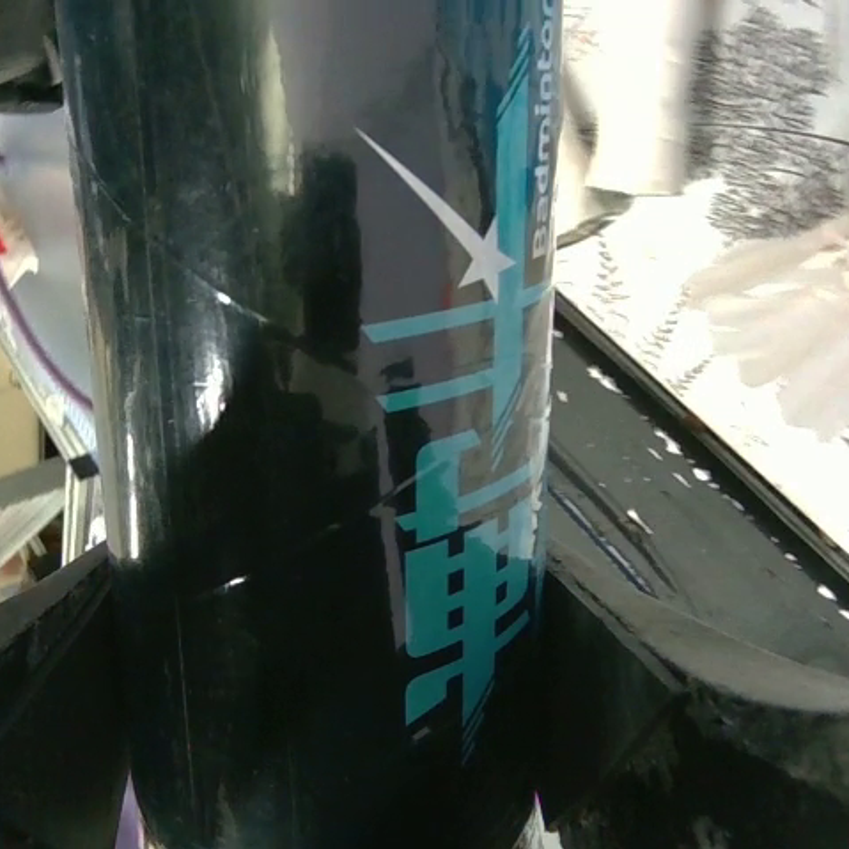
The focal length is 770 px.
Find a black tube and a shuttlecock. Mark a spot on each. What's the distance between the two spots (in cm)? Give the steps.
Black tube: pixel (316, 137), depth ~ 7.5 cm
Shuttlecock: pixel (817, 300), depth ~ 19.9 cm
Offset in the image plane ~ 12.8 cm
Depth offset = 19.9 - 7.5 = 12.4 cm
Distance = sqrt(offset in the image plane**2 + depth offset**2) = sqrt(12.8**2 + 12.4**2) = 17.8 cm
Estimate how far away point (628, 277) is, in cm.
28.8
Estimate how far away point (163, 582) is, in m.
0.091
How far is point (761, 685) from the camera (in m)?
0.065
